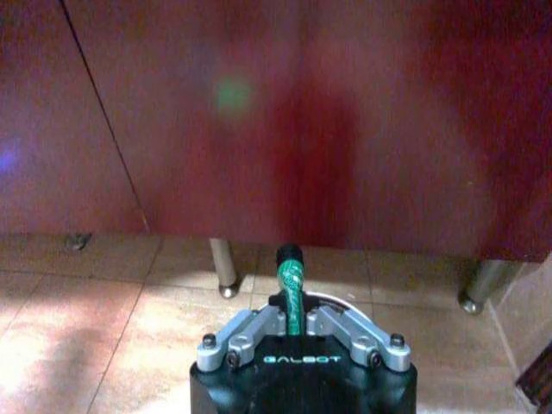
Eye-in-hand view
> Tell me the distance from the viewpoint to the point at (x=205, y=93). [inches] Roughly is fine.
16 inches
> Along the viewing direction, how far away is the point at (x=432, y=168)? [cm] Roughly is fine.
44 centimeters
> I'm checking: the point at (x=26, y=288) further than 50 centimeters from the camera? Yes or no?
Yes
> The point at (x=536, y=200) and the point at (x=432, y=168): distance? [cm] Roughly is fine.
18 centimeters
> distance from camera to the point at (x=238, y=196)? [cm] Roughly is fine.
51 centimeters
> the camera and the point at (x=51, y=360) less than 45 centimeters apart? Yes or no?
No
